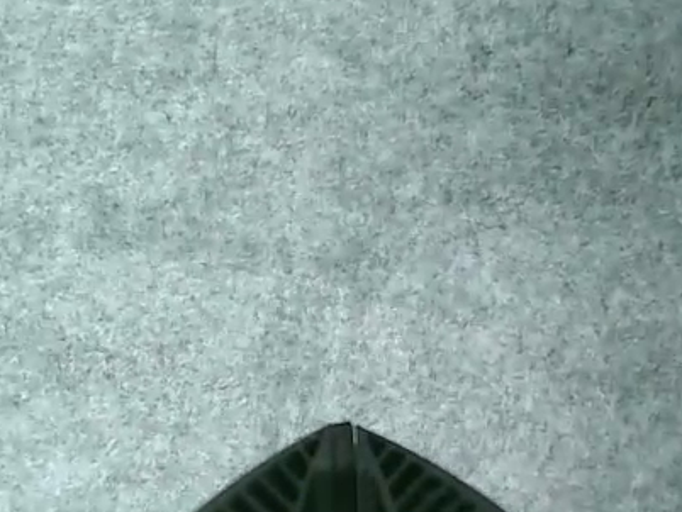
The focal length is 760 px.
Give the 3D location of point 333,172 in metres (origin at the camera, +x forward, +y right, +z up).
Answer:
(0.216, -0.002, 0.023)

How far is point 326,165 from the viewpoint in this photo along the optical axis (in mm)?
216

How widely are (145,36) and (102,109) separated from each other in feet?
0.08

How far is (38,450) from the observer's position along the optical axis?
0.24 meters

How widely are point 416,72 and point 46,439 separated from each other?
154 millimetres

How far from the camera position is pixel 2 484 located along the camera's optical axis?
23.9 centimetres

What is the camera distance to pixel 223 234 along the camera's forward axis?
0.22m

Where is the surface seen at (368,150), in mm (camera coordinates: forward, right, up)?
(216, 8, 29)

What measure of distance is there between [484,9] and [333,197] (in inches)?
2.55

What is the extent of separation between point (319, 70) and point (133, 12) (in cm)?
5.3

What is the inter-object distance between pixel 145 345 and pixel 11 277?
0.139 ft

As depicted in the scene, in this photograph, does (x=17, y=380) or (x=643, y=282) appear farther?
(x=17, y=380)

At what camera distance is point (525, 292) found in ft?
0.71

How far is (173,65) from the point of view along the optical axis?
0.718 ft

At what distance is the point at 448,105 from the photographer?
21.4 centimetres

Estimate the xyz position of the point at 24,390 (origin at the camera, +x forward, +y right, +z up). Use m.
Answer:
(0.235, -0.094, -0.041)

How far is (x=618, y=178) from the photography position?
0.694 feet

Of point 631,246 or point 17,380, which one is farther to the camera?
point 17,380

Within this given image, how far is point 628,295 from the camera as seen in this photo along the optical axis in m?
0.21

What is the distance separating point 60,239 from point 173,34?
0.217 ft
